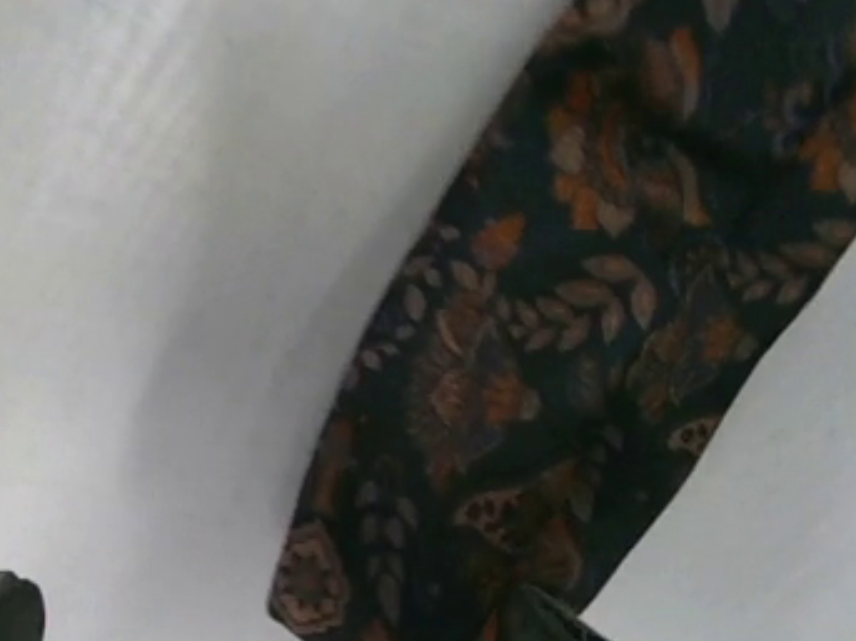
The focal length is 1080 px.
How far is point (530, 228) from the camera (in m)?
0.140
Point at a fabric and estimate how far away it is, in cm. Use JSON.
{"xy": [807, 6], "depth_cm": 12.5}
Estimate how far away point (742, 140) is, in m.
0.133
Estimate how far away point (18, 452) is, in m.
0.184
